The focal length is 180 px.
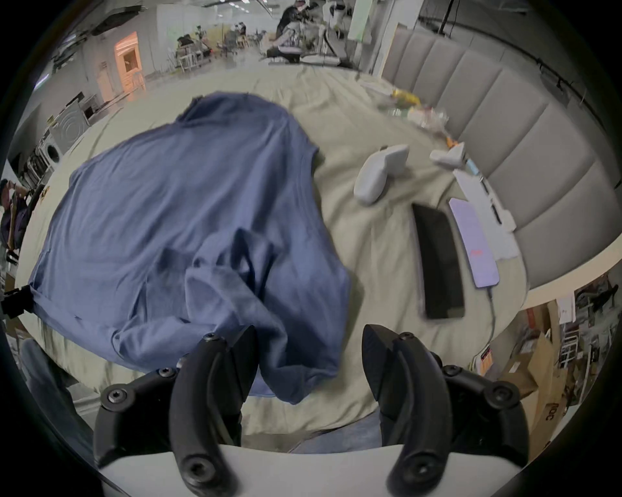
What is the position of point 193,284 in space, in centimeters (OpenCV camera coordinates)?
(-13.4, 4.1, 18.0)

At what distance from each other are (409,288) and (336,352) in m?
0.107

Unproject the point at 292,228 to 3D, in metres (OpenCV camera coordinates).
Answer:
(-0.020, -0.022, 0.198)

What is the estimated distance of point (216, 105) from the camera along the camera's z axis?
0.841 ft

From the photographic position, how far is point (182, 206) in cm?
19.4

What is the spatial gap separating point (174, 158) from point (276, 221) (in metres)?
0.227

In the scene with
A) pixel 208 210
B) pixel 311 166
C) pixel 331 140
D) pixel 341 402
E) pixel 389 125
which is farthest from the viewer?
pixel 389 125

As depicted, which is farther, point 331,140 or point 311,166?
point 331,140

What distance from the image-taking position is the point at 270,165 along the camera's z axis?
22.9 cm

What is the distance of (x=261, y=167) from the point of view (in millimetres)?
230

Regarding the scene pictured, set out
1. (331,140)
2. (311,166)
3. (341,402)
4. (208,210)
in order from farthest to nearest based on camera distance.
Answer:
(331,140), (311,166), (208,210), (341,402)

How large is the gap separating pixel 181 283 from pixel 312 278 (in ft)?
0.443

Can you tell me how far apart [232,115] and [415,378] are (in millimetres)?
428

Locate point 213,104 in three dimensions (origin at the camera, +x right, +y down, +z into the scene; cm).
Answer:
(-19.2, -28.3, 25.2)

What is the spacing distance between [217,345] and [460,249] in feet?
1.028

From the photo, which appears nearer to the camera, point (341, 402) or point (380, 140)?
point (341, 402)

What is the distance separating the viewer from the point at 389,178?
0.831ft

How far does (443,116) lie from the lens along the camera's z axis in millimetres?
364

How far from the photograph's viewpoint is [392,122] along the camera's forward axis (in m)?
0.347

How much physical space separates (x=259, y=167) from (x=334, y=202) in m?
0.113

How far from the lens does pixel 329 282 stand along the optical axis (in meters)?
0.165

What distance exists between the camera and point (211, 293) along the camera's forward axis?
0.573 ft

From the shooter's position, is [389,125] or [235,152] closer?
[235,152]
